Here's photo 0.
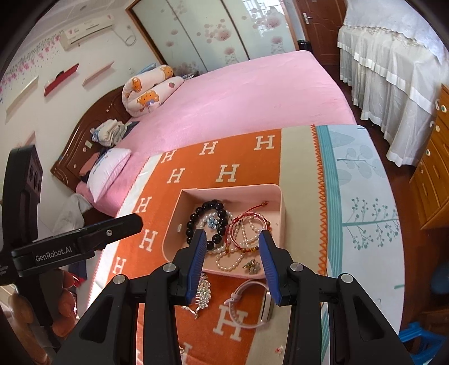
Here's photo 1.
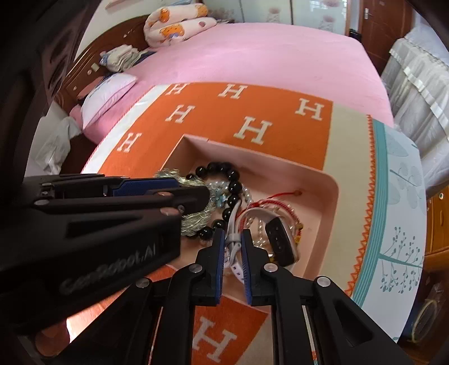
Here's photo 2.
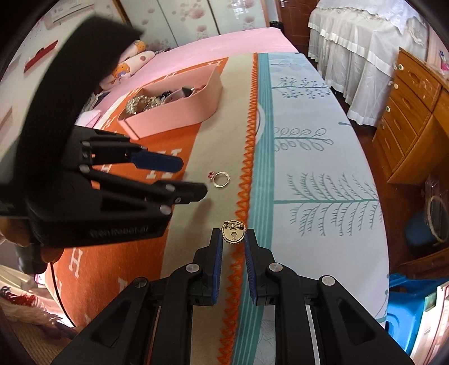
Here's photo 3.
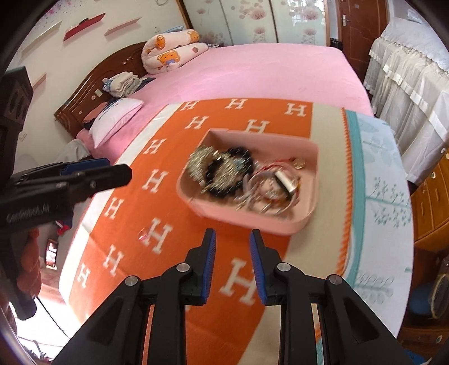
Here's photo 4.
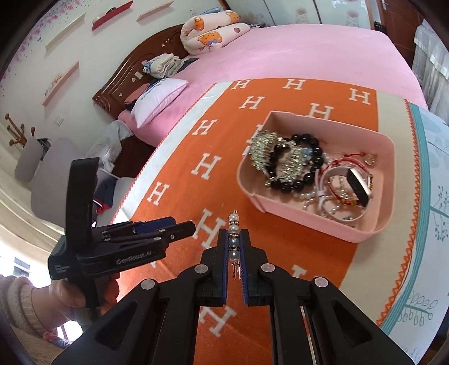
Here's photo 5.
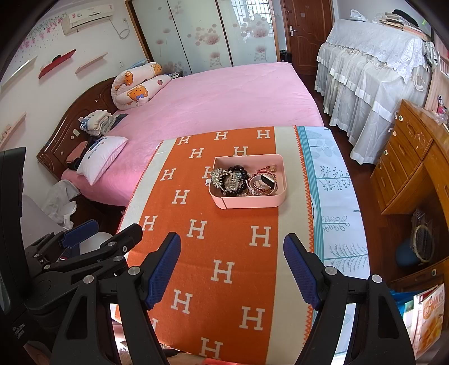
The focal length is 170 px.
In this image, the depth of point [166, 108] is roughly 123.8 cm.
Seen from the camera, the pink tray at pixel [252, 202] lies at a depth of 39.7 cm.
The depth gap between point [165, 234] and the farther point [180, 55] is 165.9 cm.
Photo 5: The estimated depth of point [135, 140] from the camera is 103.1 cm.
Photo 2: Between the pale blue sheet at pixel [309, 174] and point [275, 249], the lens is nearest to point [275, 249].
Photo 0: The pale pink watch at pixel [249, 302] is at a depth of 20.0 cm.
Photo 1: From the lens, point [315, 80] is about 46.9 cm away.
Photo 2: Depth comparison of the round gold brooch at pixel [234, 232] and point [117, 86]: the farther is point [117, 86].
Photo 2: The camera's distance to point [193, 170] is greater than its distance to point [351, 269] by 8.4 cm.
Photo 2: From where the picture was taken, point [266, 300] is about 6.7 cm away.
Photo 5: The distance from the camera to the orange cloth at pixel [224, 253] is 36.1 cm.
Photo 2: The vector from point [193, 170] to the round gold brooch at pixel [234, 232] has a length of 9.4 cm.
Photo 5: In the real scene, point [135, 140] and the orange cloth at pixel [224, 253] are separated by 106.8 cm, point to point.
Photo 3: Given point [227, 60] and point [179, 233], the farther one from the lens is point [227, 60].
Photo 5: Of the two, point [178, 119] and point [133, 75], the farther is point [133, 75].
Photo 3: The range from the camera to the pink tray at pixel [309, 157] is 23.9 cm.
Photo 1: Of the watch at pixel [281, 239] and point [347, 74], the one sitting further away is point [347, 74].
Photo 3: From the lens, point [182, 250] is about 22.5 cm away.
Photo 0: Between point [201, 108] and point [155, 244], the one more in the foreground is point [155, 244].
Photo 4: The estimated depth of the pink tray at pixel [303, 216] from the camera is 15.9 cm.
